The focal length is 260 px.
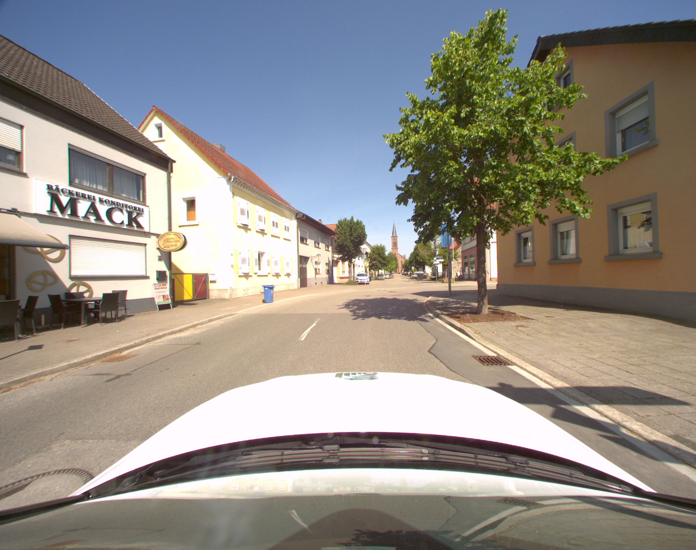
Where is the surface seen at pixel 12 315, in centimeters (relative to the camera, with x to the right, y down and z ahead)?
(-748, 90, 573)

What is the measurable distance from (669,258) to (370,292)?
565 inches

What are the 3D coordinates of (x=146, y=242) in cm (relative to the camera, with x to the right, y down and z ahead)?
(-823, -120, 1040)

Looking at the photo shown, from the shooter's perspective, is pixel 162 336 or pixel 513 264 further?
pixel 513 264

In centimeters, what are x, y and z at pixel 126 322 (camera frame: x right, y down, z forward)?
(-707, 152, 814)

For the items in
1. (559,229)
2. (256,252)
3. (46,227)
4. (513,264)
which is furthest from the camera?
(256,252)

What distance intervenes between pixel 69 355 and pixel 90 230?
5.75 metres

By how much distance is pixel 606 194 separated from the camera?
25.9 ft

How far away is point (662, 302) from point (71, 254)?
1661 centimetres

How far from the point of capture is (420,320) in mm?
8050

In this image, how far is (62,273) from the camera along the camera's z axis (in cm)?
785

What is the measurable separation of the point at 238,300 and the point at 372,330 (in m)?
10.7

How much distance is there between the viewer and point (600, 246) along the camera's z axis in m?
8.12

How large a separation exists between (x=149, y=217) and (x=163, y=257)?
5.60 ft

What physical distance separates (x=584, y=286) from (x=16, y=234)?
1579cm

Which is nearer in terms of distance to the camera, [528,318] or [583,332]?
[583,332]

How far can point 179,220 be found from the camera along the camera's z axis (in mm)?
15875

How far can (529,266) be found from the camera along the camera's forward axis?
37.3 ft

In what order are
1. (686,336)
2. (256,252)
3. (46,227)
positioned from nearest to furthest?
1. (686,336)
2. (46,227)
3. (256,252)

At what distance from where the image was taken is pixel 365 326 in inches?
288

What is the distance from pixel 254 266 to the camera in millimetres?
17834

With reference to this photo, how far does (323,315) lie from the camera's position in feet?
31.2

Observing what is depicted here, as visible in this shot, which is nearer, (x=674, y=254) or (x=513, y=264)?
(x=674, y=254)
